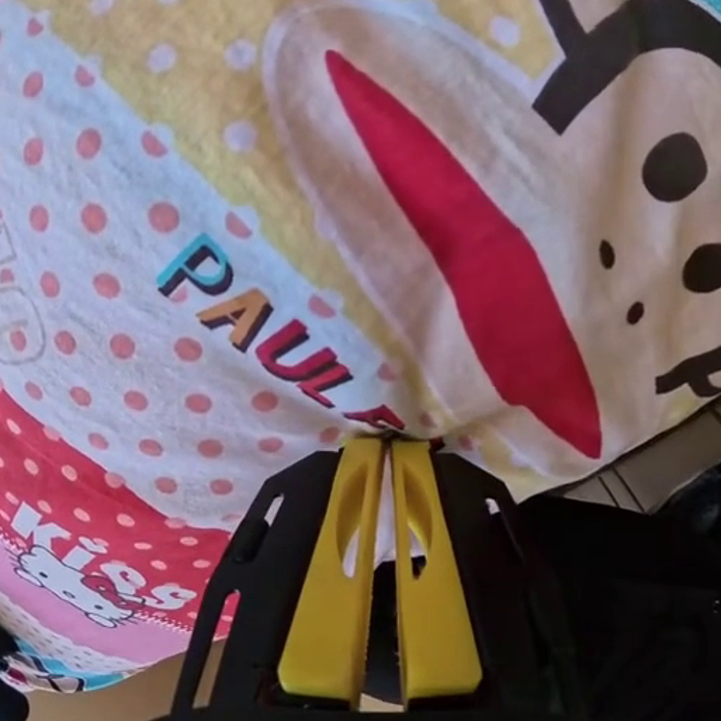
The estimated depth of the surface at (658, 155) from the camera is 104 millimetres.
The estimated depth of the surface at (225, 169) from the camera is 112 millimetres.
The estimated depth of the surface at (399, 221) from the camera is 123 millimetres.
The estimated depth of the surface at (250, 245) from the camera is 123 millimetres.
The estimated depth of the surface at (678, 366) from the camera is 141 millimetres.
